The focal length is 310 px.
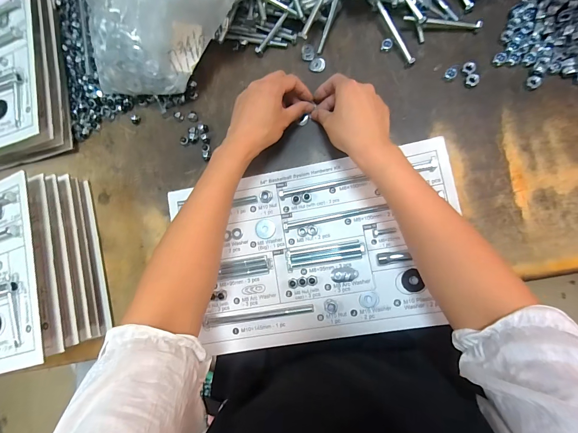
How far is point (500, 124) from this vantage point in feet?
1.354

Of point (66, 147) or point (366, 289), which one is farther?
point (66, 147)

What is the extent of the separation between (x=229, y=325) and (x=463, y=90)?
0.459 meters

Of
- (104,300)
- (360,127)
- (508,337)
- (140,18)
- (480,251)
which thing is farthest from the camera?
(104,300)

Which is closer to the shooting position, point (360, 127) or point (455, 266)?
point (455, 266)

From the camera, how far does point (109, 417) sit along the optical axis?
0.759 feet

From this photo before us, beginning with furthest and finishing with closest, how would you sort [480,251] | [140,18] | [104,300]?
[104,300] > [140,18] > [480,251]

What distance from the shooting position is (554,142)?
1.314 feet

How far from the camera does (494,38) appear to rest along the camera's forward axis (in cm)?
42.5

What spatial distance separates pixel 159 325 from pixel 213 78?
0.368 meters

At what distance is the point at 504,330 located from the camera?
27.4cm

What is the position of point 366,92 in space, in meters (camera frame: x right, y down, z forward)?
(0.092, -0.148, 0.367)

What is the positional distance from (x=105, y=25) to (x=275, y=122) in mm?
268

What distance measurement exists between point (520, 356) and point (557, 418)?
53mm

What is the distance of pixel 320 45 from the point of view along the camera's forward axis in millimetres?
453

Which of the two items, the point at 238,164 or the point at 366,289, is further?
the point at 366,289

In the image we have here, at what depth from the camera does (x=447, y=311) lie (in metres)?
0.326

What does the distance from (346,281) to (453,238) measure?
15.5 centimetres

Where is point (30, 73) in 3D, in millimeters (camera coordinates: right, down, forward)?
(-376, -209, 448)

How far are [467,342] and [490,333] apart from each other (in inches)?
0.97

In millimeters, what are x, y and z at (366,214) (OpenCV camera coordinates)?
(107, -2, 422)

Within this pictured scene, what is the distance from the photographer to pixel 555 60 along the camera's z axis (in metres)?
0.402

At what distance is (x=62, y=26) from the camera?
0.508 meters
